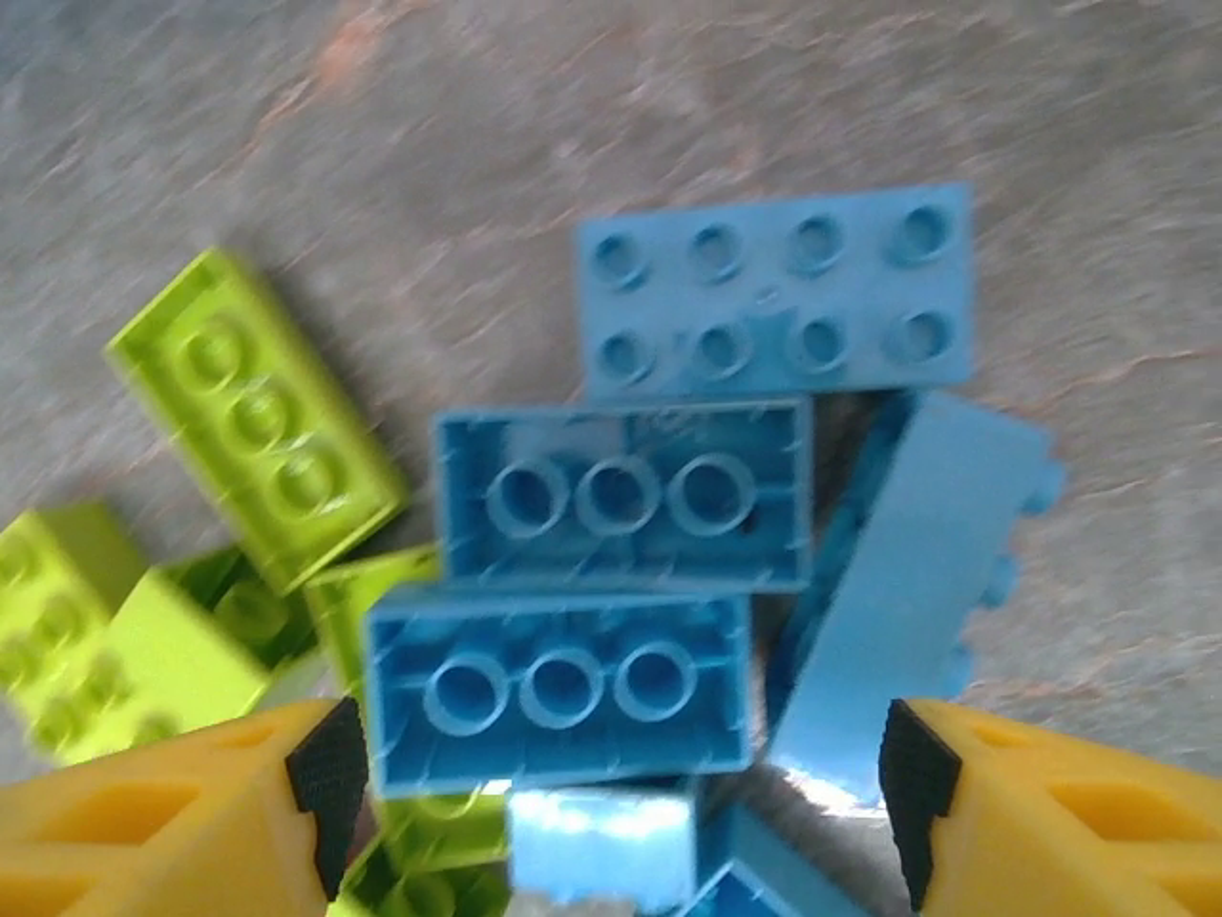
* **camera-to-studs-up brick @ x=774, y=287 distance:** 0.122 meters
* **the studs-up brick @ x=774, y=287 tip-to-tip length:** 0.063 meters
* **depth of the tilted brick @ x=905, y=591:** 0.112 meters
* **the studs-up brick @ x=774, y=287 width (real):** 0.031 meters
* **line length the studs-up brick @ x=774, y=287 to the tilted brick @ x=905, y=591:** 0.052 meters
